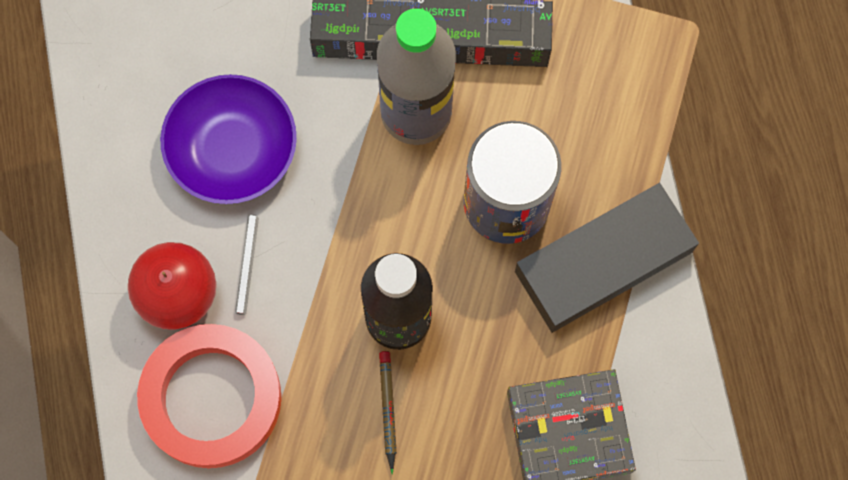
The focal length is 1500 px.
Between the pen at pixel (x=388, y=408) and pixel (x=696, y=210), the object deeper in the scene is pixel (x=696, y=210).
The actual distance between pixel (x=157, y=260) and the box at pixel (x=463, y=20) is close to 33 centimetres.
The depth of the block at pixel (x=605, y=257) is 124 centimetres.
From the viewpoint of this photo, pixel (x=590, y=317) is 126 centimetres away.
From where the picture was taken, the box at pixel (x=463, y=20) is about 128 centimetres away.
The camera's distance to pixel (x=158, y=351) comes out to 122 centimetres.
